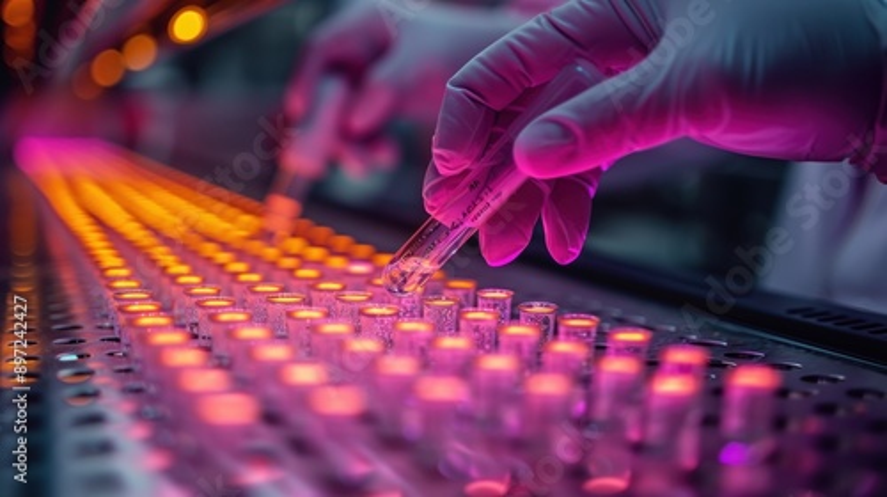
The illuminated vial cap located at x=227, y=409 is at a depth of 31cm.
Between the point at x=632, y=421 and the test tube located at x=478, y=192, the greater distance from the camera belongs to the test tube located at x=478, y=192.
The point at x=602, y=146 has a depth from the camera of 39cm.
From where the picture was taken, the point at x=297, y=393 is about 32cm away.
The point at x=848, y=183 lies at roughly 60cm from the camera.
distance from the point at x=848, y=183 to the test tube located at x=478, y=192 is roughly 25cm
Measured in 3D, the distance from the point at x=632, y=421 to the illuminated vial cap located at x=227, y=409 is 9cm.
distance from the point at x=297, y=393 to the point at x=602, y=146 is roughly 12cm
